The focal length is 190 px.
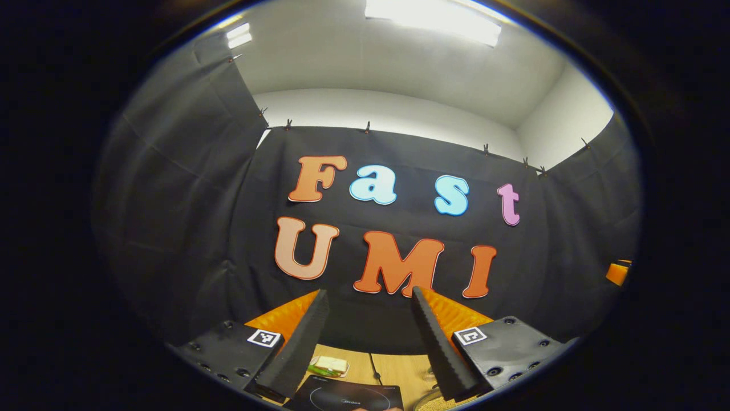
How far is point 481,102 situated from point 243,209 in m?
2.771

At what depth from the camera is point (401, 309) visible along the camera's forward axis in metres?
0.632

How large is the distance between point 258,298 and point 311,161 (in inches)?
33.83

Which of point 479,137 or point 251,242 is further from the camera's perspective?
point 479,137

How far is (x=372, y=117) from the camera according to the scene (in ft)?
5.712

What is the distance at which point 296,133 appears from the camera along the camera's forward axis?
1021 mm

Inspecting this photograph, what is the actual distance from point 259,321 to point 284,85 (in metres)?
2.808

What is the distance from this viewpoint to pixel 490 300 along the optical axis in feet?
1.914

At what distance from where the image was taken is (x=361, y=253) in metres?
0.723

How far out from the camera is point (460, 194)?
786 mm

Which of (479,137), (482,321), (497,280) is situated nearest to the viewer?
(482,321)

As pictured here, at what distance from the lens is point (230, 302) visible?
574mm

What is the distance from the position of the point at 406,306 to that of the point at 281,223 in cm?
70.0

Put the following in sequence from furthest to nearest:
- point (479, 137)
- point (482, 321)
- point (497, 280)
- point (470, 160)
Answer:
point (479, 137) > point (470, 160) > point (497, 280) > point (482, 321)

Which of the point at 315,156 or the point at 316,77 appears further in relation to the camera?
the point at 316,77

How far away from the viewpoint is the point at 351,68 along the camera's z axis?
5.101 feet

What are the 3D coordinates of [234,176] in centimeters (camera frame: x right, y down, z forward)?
(-69.7, -17.6, 78.1)

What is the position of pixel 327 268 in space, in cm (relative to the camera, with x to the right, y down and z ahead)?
(-16.0, 29.6, 71.3)

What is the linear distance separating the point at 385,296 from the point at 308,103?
2296mm

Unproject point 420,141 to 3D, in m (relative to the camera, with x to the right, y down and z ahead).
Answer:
(0.309, -0.413, 0.939)

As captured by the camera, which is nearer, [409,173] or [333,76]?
[409,173]

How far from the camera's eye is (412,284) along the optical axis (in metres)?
0.656

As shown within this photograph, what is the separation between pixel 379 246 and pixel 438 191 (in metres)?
0.397
